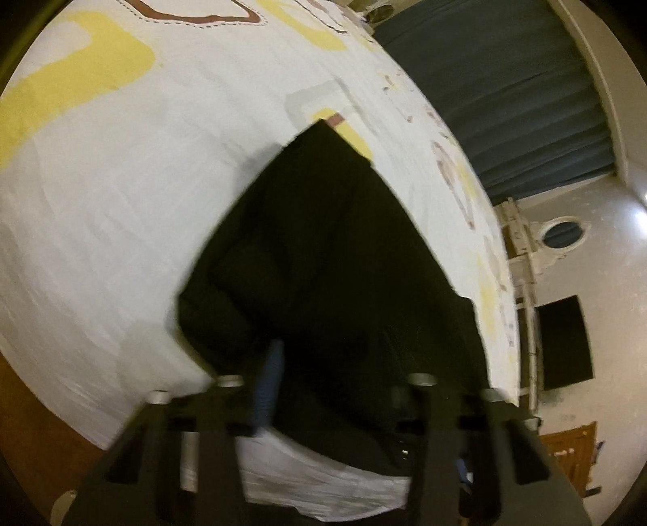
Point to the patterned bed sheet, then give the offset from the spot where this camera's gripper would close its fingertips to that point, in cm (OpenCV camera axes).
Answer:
(121, 202), offset (-9.5, -6.6, -4.7)

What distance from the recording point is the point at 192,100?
0.121 m

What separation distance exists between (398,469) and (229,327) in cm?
17.2

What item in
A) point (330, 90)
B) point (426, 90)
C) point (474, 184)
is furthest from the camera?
point (426, 90)

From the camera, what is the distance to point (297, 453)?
11.1 centimetres

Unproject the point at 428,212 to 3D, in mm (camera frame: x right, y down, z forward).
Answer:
(158, -89, 351)

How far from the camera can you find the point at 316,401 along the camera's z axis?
0.398 ft

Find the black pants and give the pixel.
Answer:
(332,251)

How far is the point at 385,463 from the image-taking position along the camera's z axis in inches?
5.49

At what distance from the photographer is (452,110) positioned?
2.126 meters

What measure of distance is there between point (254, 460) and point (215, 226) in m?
0.125

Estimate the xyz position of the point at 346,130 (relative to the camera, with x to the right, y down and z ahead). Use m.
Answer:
(0.024, -0.162, 0.255)

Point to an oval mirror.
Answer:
(562, 235)

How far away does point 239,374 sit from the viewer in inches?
2.97

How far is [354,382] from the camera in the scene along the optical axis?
132mm

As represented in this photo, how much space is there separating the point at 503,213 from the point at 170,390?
11.367ft

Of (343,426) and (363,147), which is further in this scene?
(363,147)

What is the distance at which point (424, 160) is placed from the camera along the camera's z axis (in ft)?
1.488

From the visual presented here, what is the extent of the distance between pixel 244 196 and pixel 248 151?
43 mm

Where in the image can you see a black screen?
(566, 344)

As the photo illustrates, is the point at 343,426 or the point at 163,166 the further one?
the point at 343,426
